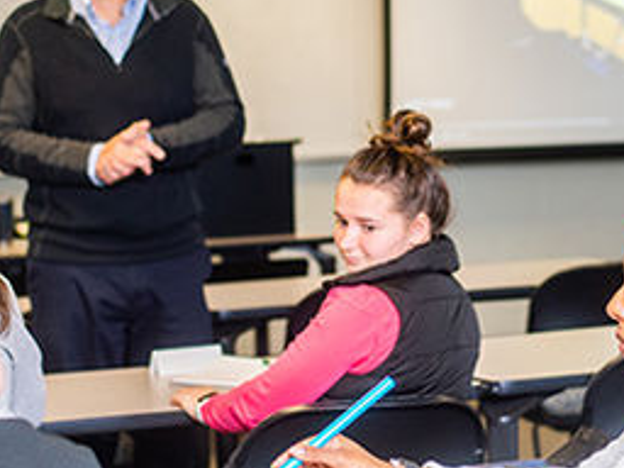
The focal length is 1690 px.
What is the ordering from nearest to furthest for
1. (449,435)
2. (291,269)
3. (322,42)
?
1. (449,435)
2. (291,269)
3. (322,42)

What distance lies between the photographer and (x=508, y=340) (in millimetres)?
3915

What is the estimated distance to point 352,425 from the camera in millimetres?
2747

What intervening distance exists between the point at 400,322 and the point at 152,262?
3.25 feet

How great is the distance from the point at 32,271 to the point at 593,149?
15.4ft

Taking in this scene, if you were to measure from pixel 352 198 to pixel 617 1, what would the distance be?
5.22 metres

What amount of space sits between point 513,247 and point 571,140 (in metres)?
0.58

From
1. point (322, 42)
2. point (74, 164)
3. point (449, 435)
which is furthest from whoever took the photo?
point (322, 42)

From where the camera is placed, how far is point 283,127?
7.65 metres

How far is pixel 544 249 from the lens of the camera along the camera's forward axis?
26.8 feet

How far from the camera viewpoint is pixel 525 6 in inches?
311

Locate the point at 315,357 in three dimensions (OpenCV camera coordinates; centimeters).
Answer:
(1, 21, 290)

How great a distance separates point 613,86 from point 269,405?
5471 millimetres

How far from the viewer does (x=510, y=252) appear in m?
8.10

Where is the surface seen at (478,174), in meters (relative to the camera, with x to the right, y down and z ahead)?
(0.79, -0.28, 7.98)

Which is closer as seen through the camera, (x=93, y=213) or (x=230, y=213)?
(x=93, y=213)

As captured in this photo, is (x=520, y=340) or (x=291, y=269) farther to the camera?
(x=291, y=269)

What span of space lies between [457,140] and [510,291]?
2917mm

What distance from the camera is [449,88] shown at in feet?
25.5

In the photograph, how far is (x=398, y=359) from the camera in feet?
9.62

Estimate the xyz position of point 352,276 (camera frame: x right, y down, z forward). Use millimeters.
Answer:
(70, 74, 2944)

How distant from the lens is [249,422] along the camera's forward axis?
2.97 m

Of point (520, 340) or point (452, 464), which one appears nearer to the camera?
point (452, 464)
